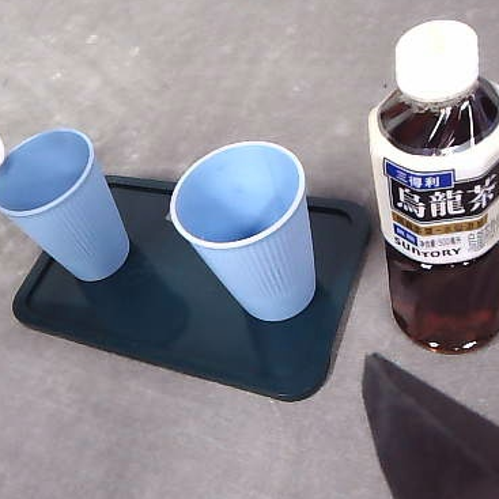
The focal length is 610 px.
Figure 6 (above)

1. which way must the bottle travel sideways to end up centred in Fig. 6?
left
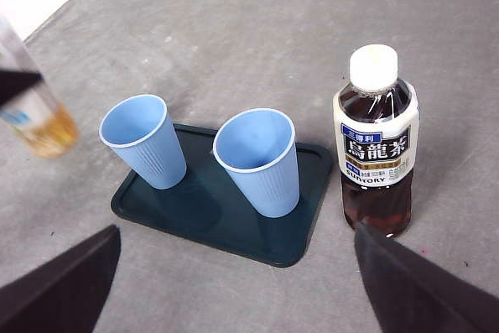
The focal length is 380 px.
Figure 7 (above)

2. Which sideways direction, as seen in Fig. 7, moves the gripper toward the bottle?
right
